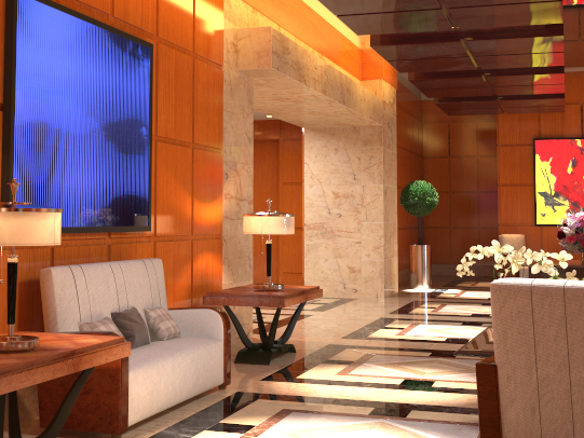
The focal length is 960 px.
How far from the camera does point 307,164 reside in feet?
51.6

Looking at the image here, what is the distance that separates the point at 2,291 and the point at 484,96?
494 inches

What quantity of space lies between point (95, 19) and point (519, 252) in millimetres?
3142

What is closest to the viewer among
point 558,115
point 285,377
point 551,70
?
point 285,377

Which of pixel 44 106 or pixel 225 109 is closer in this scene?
pixel 44 106

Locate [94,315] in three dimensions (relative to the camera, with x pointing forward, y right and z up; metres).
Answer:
(5.87, -1.21, -0.59)

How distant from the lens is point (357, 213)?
15511 millimetres

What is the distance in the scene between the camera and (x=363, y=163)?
50.8 feet

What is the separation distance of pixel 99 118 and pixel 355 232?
9.39 metres

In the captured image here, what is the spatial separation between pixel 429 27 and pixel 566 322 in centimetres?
642

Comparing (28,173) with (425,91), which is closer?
(28,173)

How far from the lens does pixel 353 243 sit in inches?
612

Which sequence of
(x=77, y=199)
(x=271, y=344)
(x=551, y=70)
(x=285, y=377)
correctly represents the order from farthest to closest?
1. (x=551, y=70)
2. (x=271, y=344)
3. (x=285, y=377)
4. (x=77, y=199)

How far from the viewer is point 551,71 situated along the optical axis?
535 inches

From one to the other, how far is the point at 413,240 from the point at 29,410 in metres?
15.4

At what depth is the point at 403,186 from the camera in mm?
19346

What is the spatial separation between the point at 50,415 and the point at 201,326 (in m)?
1.73

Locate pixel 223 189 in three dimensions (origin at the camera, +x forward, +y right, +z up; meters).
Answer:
(9.20, -0.66, 0.29)

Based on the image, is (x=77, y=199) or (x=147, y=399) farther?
(x=77, y=199)

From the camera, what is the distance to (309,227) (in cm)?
1573

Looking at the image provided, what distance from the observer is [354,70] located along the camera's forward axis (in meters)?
15.0

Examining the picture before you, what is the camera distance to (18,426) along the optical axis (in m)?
4.83

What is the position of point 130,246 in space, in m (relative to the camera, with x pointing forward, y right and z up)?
(7.08, -1.20, -0.21)
